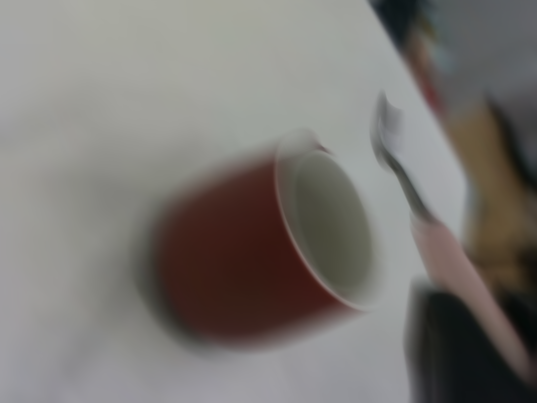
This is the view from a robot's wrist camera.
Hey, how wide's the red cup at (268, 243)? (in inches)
4.5 inches
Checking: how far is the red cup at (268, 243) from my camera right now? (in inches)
8.6 inches
